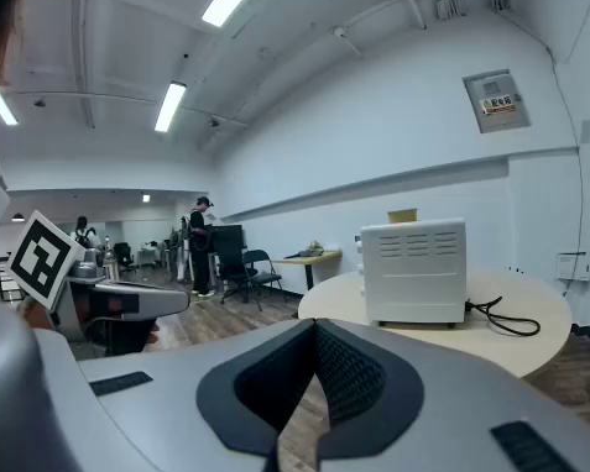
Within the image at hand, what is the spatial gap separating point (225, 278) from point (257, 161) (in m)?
2.019

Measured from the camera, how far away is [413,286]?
1.254ft

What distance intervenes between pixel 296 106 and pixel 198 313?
330.1 centimetres

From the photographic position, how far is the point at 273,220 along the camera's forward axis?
3.018 m

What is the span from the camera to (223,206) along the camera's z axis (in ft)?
13.897

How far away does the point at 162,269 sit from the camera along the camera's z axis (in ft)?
17.603

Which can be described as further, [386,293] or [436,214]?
[436,214]

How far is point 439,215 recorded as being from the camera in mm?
1342

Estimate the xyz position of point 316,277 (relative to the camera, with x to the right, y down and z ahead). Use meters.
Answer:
(0.274, 0.557, 2.450)

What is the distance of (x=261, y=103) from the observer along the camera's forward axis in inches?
104.44

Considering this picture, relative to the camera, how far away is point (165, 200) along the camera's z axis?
222.46 inches

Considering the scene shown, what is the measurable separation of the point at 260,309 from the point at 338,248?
1.324 meters

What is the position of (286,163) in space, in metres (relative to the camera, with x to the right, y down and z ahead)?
(-0.139, -1.034, 2.563)

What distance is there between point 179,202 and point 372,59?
6.495 metres

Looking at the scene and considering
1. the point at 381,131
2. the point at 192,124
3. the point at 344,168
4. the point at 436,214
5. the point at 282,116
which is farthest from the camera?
the point at 192,124

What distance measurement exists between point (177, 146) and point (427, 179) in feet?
15.984

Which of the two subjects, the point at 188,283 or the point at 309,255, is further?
the point at 188,283

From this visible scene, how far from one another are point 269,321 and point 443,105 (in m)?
2.835

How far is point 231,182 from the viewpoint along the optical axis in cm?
384.5

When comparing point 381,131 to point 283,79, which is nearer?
point 381,131

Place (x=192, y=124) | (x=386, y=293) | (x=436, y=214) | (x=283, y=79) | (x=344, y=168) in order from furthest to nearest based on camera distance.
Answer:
1. (x=192, y=124)
2. (x=283, y=79)
3. (x=344, y=168)
4. (x=436, y=214)
5. (x=386, y=293)

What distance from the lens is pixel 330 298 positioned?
2.369ft

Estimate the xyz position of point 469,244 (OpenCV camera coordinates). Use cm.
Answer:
(145.3, 8.5, 117.0)
